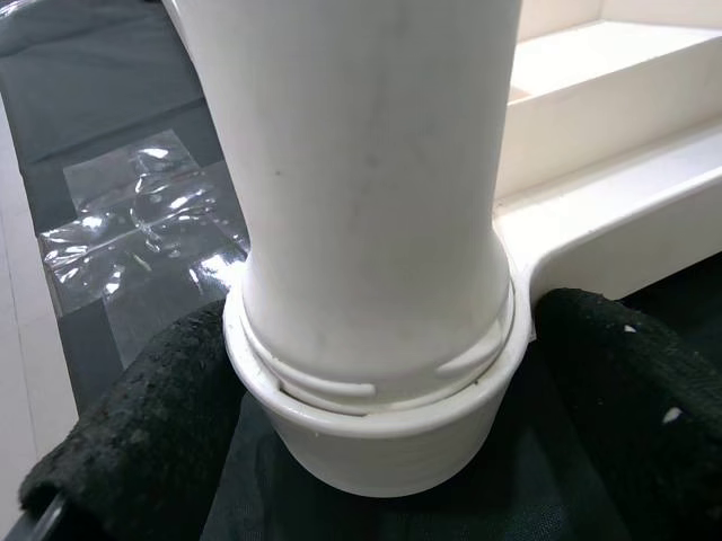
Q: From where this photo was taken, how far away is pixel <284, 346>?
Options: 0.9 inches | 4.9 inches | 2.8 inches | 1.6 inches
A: 2.8 inches
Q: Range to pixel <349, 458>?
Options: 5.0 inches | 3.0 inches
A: 3.0 inches
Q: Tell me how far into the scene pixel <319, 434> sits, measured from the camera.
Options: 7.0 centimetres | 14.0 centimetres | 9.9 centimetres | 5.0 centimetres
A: 7.0 centimetres
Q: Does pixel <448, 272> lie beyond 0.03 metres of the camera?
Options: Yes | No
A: Yes
